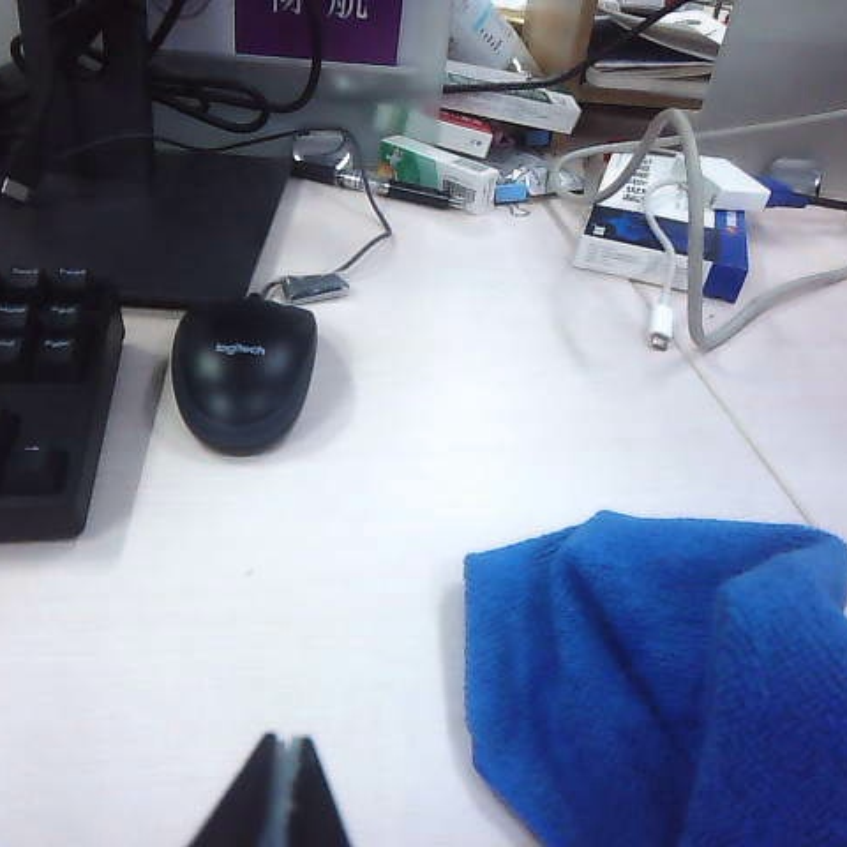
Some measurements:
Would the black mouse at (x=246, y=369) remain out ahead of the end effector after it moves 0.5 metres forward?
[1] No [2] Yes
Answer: 1
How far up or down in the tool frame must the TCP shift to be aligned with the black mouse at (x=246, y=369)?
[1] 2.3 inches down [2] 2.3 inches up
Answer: 1
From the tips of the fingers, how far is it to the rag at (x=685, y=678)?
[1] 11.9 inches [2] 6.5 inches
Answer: 2
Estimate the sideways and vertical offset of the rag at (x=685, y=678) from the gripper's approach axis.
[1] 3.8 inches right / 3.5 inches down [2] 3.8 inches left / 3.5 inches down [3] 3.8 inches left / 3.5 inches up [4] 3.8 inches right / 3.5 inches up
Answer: 1
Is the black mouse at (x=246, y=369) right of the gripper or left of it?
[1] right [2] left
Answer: 2
